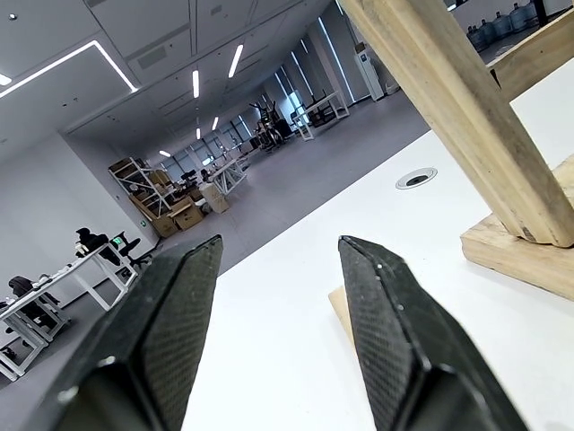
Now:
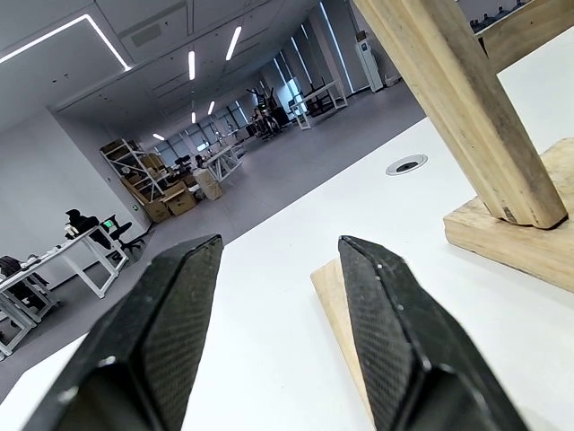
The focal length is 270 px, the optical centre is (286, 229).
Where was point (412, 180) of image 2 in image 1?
[423, 194]
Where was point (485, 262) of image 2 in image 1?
[506, 280]
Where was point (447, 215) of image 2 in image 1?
[465, 233]
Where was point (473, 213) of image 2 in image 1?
[491, 231]
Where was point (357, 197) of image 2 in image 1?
[369, 213]
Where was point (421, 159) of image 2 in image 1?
[430, 172]
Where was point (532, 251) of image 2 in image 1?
[553, 270]
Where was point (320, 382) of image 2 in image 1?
[349, 406]
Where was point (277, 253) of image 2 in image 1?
[293, 271]
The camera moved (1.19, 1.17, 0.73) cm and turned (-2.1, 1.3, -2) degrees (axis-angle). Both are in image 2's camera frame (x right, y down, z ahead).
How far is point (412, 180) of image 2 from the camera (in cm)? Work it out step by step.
Match in image 1: (423, 194)
Lens distortion: small
Corrected for the turn = (423, 194) rotated by (2.1, -1.3, 2) degrees = (417, 189)
Parallax in y = 189 - 180 = 9 px, too small to triangulate
Depth by eye: about 37.5 cm
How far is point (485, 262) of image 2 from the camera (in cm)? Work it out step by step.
Match in image 1: (506, 280)
Lens distortion: small
Corrected for the turn = (506, 280) rotated by (2.1, -1.3, 2) degrees = (493, 276)
Parallax in y = 276 - 262 = 14 px
Pixels from centre = 276 - 229 = 47 px
Depth = (focal length * move down - pixels from centre * move ahead) / parallax = (270 * 1.17 - 47 * 0.73) / 14 = (315.9 - 34.31) / 14 = 281.59 / 14 = 20.1 cm
